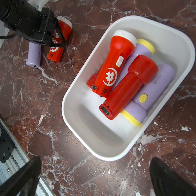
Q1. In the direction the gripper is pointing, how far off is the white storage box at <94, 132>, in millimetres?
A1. 142

